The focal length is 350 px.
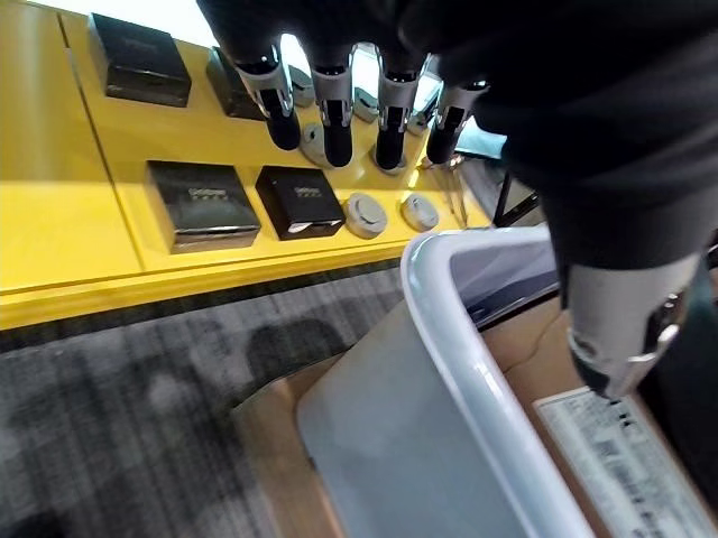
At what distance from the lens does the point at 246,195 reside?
1.412 ft

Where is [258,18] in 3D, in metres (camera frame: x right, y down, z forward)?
(-0.032, -0.080, 0.105)

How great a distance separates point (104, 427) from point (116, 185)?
0.390 m

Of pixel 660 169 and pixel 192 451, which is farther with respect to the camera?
pixel 192 451

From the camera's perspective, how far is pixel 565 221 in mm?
73

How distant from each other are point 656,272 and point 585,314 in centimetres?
2.5

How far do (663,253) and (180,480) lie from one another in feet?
2.270

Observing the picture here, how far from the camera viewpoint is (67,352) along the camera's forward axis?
0.567 m

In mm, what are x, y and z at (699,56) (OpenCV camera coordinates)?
(59, -41, 61)

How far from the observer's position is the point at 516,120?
0.080 metres

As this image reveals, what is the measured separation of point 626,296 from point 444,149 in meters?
0.143

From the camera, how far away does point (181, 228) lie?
1.227 feet

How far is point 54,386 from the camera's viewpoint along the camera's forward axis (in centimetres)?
54.1

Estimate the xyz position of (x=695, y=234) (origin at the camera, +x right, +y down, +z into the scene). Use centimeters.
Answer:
(7.3, -1.2, 7.9)

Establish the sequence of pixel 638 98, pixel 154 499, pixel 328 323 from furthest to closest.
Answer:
pixel 328 323 → pixel 154 499 → pixel 638 98

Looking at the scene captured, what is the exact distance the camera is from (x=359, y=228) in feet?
1.746

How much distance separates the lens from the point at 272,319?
804 mm

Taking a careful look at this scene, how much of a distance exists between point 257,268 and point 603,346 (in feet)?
1.264

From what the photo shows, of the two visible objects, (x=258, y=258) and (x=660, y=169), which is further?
(x=258, y=258)

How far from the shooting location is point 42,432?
0.510 metres

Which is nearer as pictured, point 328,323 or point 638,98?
point 638,98

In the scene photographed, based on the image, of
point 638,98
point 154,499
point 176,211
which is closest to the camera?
point 638,98
